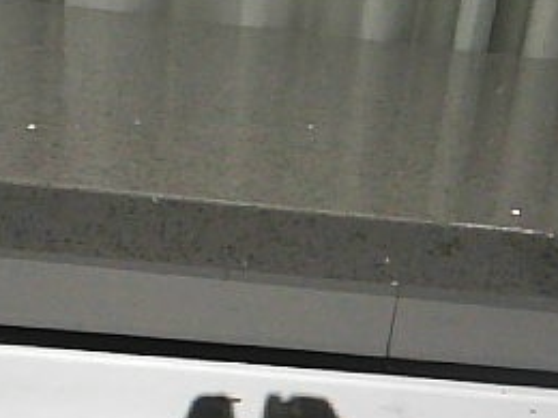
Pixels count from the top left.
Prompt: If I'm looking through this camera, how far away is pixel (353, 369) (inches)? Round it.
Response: About 24 in.

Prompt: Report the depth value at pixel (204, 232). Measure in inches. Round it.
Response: 23 in from the camera.

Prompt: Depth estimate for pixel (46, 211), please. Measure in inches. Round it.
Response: I'd say 22 in.

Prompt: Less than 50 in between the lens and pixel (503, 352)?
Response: Yes

